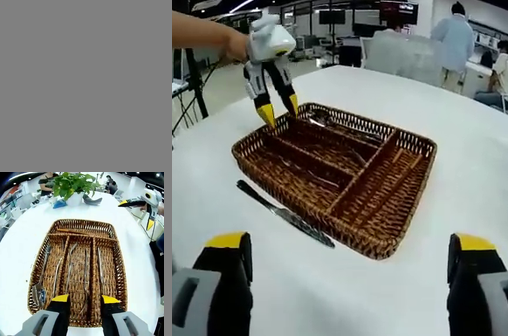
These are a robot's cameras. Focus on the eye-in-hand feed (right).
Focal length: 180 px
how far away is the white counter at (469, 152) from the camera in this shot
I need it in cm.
38.9 cm.

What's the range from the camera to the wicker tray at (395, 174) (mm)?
334 mm.

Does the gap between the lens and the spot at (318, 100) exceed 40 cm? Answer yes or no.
Yes.

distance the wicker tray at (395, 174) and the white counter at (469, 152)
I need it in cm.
24.0 cm.

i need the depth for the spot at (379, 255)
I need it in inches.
8.5 in.

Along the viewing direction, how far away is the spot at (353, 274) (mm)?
212 mm.

